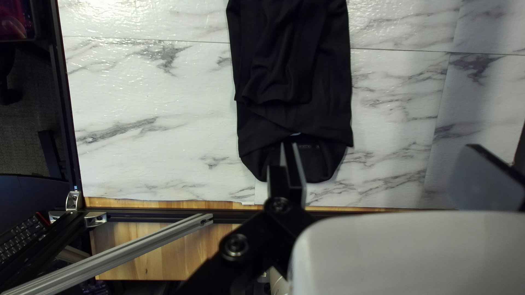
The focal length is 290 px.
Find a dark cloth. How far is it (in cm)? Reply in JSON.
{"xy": [288, 33], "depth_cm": 41.4}
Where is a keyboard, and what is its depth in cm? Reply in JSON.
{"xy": [19, 237], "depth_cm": 70.8}
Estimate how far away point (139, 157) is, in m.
0.50
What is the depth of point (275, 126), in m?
0.46
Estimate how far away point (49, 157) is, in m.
1.28
